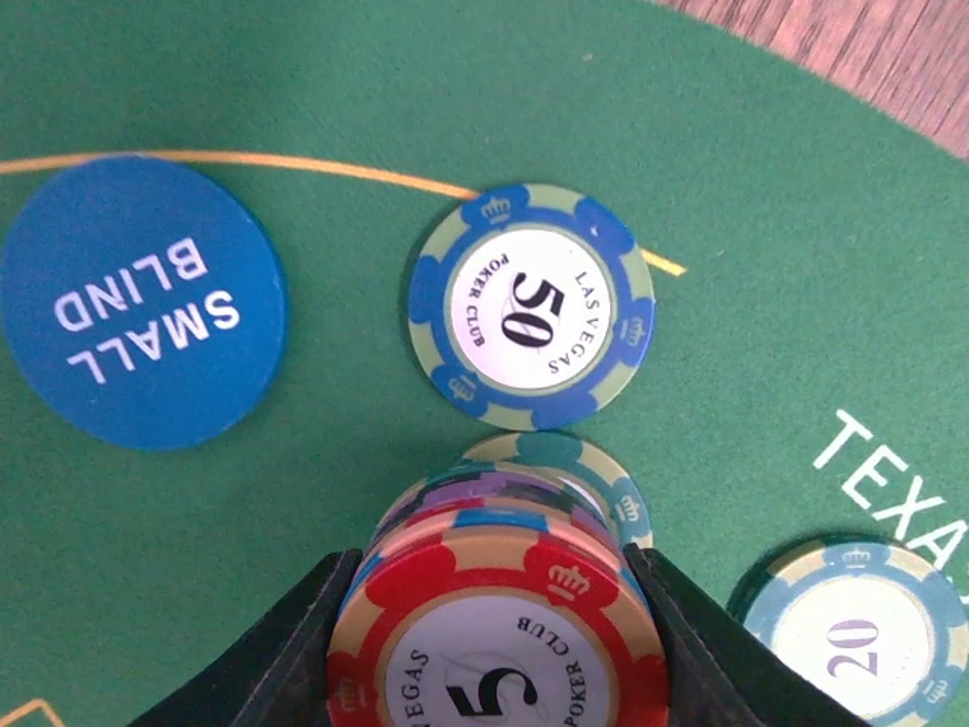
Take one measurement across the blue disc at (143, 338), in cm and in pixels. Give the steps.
True size ≈ 4.9 cm
Opposite edges: (143, 156), (143, 449)
Size in the image = 449 − 156 = 293 px
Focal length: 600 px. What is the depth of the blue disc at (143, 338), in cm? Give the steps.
Distance = focal length × true size ÷ size in the image = 600 × 4.9 ÷ 293 = 10.0 cm
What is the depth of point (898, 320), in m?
0.098
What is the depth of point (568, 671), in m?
0.064
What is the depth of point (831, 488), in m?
0.102
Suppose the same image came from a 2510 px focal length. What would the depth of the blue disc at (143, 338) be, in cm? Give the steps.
Distance = focal length × true size ÷ size in the image = 2510 × 4.9 ÷ 293 = 42.0 cm
